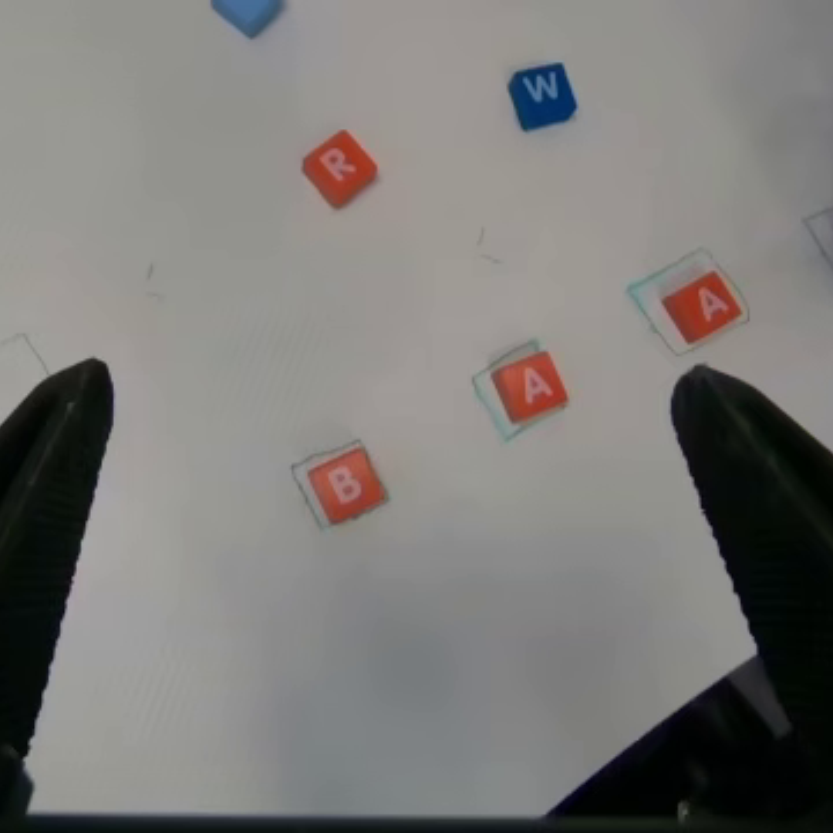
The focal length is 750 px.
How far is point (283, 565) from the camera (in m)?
0.385
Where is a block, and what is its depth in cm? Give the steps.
Location: (540, 89)
Edges: (533, 67), (552, 124)
Size in the image = √((552 - 533)² + (124 - 67)²) = 60 px
Physical size ≈ 3.4 cm
Depth = focal length · physical size / size in the image = 750 · 3.4 / 60 = 42.5 cm
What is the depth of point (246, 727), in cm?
37.1
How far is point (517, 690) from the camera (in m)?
0.385
